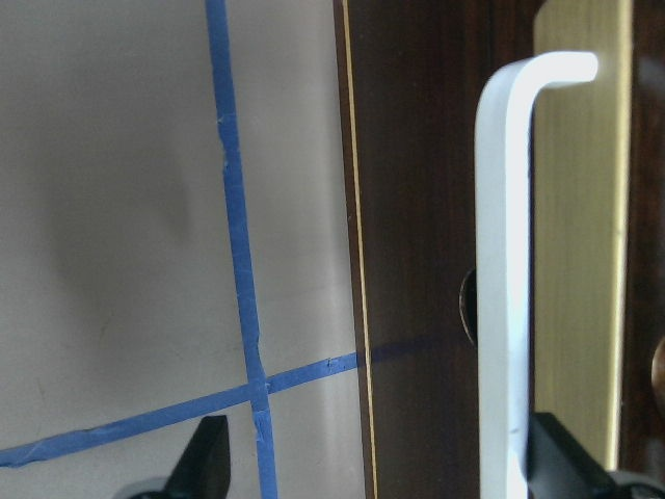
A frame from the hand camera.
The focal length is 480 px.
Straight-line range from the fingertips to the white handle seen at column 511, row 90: 11 cm.
